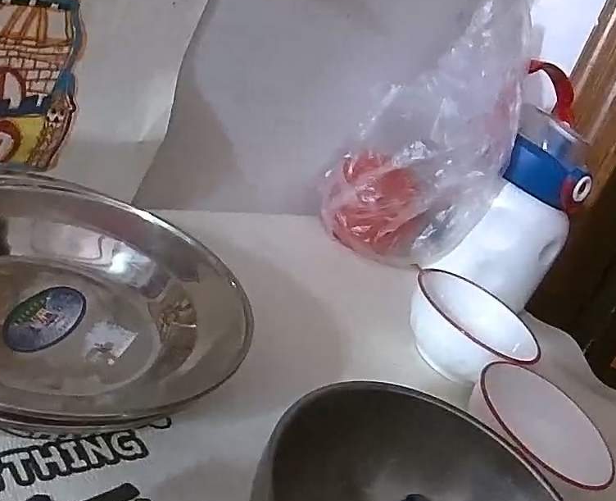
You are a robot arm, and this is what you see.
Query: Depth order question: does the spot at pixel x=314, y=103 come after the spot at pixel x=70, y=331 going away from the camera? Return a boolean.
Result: true
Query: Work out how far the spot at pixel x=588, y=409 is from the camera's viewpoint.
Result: 15.7in
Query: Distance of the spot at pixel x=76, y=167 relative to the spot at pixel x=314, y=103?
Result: 7.0in
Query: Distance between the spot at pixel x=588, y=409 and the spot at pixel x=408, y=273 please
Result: 6.6in
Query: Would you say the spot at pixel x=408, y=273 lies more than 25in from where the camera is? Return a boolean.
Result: false
